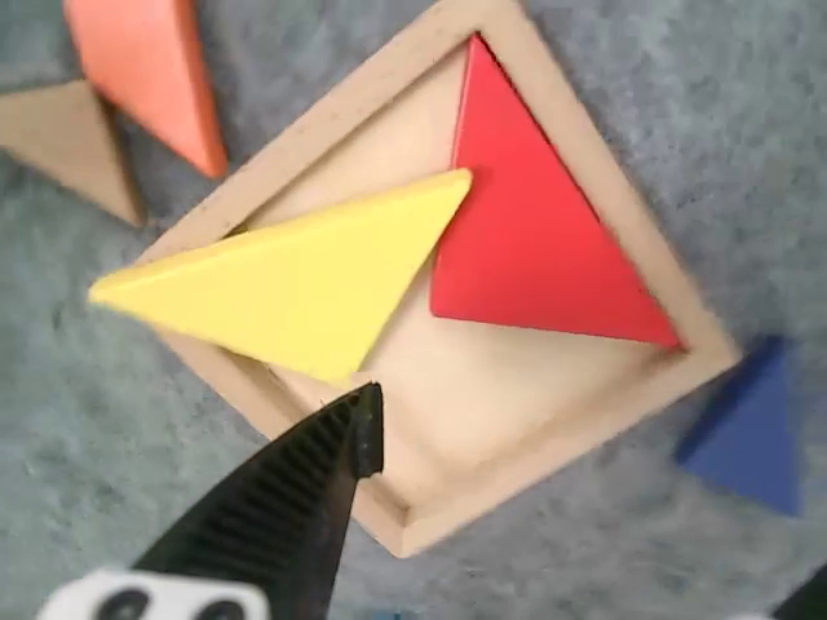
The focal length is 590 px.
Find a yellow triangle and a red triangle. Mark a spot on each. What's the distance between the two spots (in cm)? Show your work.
Yellow triangle: pixel (296, 283), depth ≈ 15.2 cm
Red triangle: pixel (530, 247), depth ≈ 15.3 cm
Difference across the image ≈ 6.2 cm
Depth difference = 15.3 − 15.2 = 0.1 cm
Distance = √(difference across the image² + depth difference²) = √(6.2² + 0.1²) = 6.2 cm
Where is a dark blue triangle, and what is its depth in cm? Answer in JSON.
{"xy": [750, 433], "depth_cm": 17.5}
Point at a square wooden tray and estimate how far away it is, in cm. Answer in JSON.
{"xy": [607, 194], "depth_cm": 14.7}
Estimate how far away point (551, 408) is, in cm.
17.8
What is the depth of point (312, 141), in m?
0.145
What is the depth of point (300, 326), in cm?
15.8
